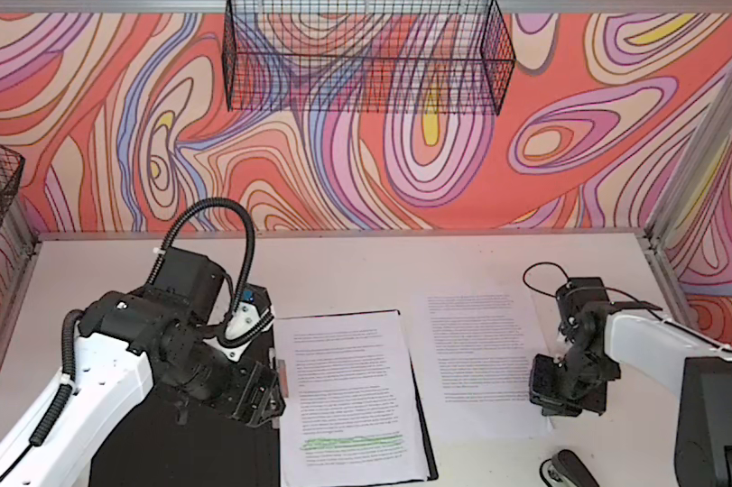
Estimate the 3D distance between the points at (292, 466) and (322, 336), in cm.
23.3
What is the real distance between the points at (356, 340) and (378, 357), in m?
0.049
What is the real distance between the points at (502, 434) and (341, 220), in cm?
50.2
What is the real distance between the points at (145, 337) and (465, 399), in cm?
60.8
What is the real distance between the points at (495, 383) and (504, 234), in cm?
37.2
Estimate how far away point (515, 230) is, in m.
1.287
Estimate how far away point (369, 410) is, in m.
0.998
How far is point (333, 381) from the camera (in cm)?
103.2
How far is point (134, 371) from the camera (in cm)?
53.3
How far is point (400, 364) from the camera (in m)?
1.049
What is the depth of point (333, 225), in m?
1.278
